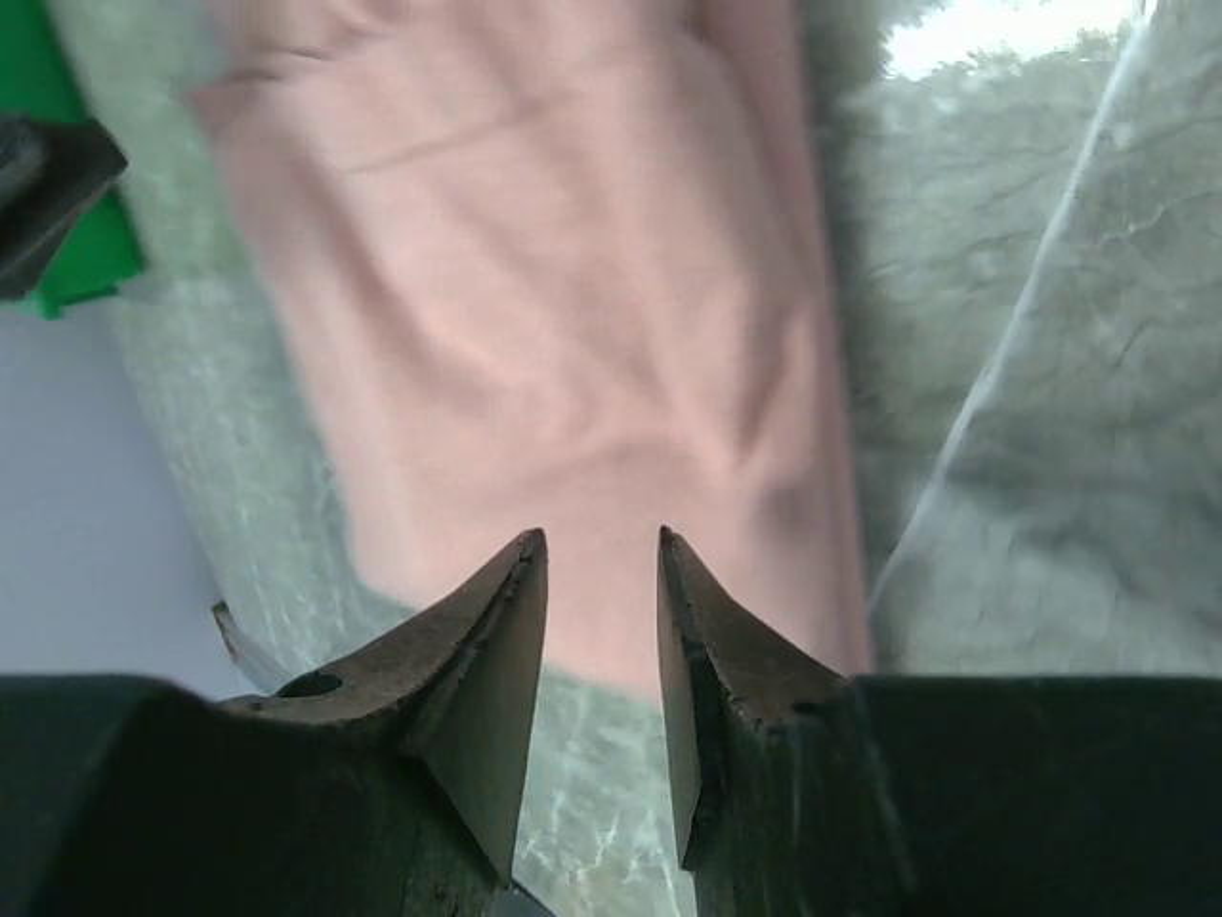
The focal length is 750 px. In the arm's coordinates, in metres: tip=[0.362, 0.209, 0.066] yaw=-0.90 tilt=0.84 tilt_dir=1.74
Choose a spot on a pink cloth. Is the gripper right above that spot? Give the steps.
Pink cloth: at (527, 218)
Going straight down, the gripper lands at: (700, 488)
Error right in the picture ≈ -0.048 m
Error up in the picture ≈ 0.054 m
Picture right, in the arm's axes = (cos(yaw), sin(yaw)) = (cos(-0.90), sin(-0.90)) = (0.622, -0.783)
Picture up, in the arm's axes = (-sin(yaw), cos(yaw)) = (0.783, 0.622)
Move = error right × picture right + error up × picture up = -0.048 × (0.622, -0.783) + 0.054 × (0.783, 0.622) = (0.012, 0.071) m
Goal = tip + move = (0.362, 0.209) + (0.012, 0.071) = (0.374, 0.280) m
Length of the move = √(0.012² + 0.071²) = 0.072 m
Lined up (within 0.02 m)? 0.072 ≥ 0.02, so no
